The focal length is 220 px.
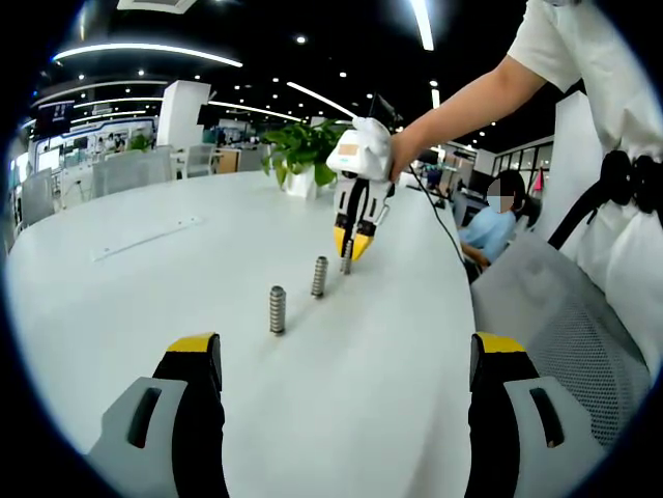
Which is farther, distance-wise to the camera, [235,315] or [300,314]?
[300,314]

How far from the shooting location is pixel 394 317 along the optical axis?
0.269 meters

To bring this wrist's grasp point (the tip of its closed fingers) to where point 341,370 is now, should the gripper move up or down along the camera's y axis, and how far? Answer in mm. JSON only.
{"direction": "down", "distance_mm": 63}

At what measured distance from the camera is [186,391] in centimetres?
5.0

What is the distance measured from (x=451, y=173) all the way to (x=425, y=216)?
14.019 feet

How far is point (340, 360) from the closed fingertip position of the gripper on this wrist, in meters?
0.099

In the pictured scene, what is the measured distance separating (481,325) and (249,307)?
34.1 centimetres

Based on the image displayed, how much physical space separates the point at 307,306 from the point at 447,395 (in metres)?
0.194

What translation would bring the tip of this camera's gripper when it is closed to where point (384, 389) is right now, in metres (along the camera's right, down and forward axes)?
(0.037, 0.078, 0.053)

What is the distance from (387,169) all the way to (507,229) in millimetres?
1000

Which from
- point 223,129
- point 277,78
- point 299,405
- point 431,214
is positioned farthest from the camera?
point 223,129

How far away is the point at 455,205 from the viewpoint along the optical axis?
2.851 metres

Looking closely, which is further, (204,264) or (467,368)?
(204,264)

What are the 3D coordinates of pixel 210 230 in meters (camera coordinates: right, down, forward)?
(-0.271, -0.025, 0.398)

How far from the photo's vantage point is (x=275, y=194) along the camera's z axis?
29.87 inches

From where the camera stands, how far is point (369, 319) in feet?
0.855

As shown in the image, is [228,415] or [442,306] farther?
[442,306]

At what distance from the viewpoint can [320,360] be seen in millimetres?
192

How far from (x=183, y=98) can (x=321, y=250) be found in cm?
605.2

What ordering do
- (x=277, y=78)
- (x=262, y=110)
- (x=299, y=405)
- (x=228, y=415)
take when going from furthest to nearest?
(x=262, y=110) > (x=277, y=78) > (x=299, y=405) > (x=228, y=415)

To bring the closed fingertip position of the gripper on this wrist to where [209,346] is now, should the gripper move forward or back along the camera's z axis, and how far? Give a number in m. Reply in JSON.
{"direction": "back", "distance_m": 0.036}

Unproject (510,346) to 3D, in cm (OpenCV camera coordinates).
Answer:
(8.0, 4.9, 7.3)

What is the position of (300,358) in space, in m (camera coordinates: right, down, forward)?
(-0.039, 0.111, 0.189)

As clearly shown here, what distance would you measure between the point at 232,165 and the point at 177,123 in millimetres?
2052

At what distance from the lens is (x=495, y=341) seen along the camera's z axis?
0.080 m

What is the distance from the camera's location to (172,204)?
0.496m

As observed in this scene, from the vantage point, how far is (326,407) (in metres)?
0.145
